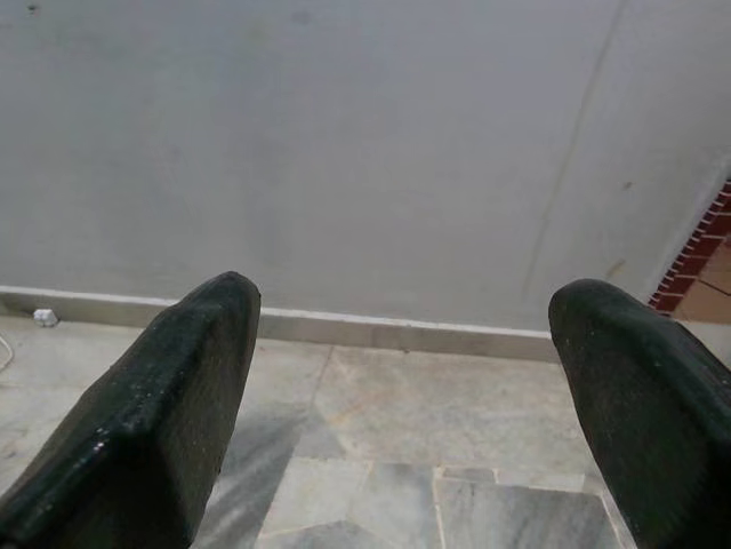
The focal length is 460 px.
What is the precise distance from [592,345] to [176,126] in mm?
860

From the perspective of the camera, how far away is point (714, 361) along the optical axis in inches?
2.56

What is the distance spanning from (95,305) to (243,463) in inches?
19.42

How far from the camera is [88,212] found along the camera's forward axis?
2.911ft

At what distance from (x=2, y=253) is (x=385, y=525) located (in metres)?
0.919

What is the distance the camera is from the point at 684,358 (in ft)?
0.215

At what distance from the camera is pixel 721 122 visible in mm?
787

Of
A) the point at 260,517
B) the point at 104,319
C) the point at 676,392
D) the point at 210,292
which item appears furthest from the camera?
the point at 104,319

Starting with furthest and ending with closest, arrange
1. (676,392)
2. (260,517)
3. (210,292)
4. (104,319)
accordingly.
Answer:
(104,319)
(260,517)
(210,292)
(676,392)

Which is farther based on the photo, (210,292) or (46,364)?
(46,364)

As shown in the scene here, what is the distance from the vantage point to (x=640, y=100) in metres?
0.770

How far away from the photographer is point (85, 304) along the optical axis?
1012mm

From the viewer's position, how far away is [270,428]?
896mm

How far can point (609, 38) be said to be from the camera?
0.720m

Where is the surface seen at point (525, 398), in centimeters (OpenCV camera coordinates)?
(35.1, 28.7, 100.8)

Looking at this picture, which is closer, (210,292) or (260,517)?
(210,292)

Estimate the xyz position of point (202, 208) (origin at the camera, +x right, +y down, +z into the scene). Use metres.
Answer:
(-0.310, -0.111, 0.881)

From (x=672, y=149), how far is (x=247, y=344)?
93.6cm

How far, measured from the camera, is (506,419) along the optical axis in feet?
3.153

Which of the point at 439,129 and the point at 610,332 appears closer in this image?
the point at 610,332

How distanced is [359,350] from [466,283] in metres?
0.294

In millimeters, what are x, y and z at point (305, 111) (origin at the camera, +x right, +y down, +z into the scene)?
(-103, -267, 794)

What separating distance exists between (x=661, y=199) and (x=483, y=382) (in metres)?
0.509
